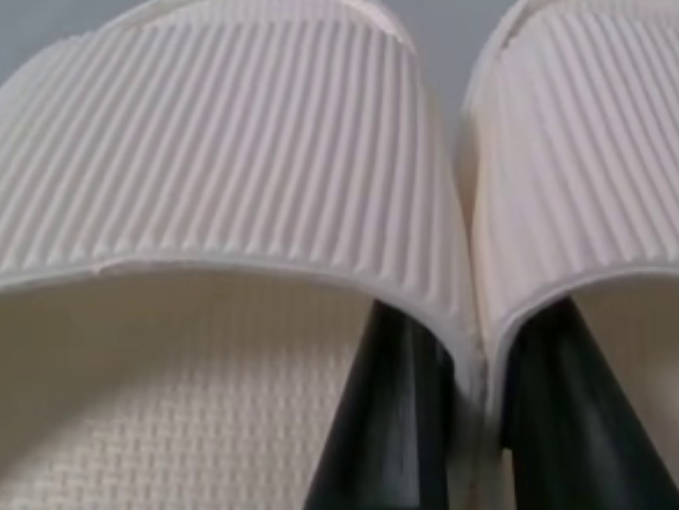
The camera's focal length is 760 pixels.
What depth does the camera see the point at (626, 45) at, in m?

Roughly 0.142m

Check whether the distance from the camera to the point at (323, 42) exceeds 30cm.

No

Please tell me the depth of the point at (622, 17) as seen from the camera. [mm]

Roughly 154mm

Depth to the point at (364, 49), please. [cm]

Roughly 14.2cm

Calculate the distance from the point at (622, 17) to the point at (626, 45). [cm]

Roughly 1.5cm

